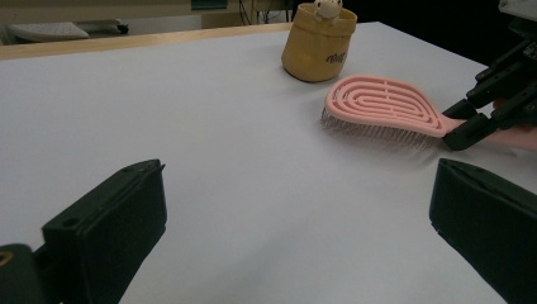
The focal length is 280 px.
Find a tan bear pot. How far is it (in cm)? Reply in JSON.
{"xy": [314, 56], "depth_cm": 32.7}
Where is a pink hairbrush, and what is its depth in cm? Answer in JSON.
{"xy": [378, 107], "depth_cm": 26.6}
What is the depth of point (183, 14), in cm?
141.0
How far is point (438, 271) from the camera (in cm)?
17.3
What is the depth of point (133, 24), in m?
1.93
